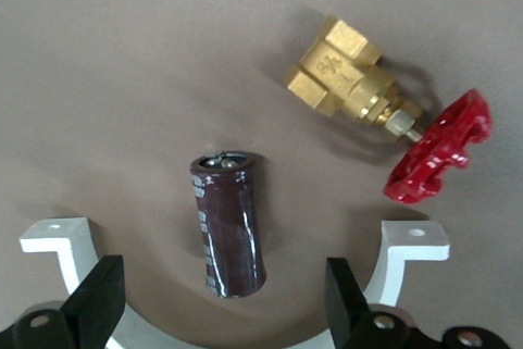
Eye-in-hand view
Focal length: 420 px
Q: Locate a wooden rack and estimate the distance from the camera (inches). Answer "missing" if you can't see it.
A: missing
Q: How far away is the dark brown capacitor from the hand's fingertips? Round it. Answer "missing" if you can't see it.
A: 1 in
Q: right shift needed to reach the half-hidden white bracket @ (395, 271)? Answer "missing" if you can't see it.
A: yes
